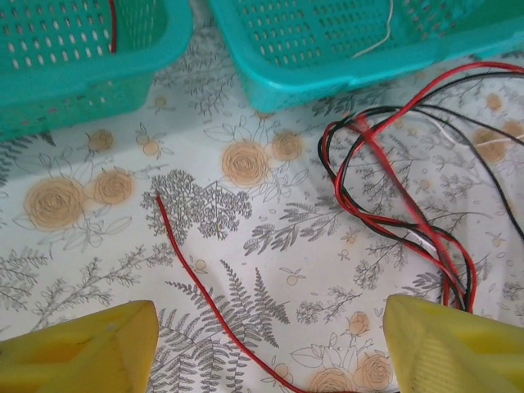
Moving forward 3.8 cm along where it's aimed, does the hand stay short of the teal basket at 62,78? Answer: Yes.
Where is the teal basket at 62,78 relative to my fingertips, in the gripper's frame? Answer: 99 mm to the left, then 57 mm up, then 91 mm forward.
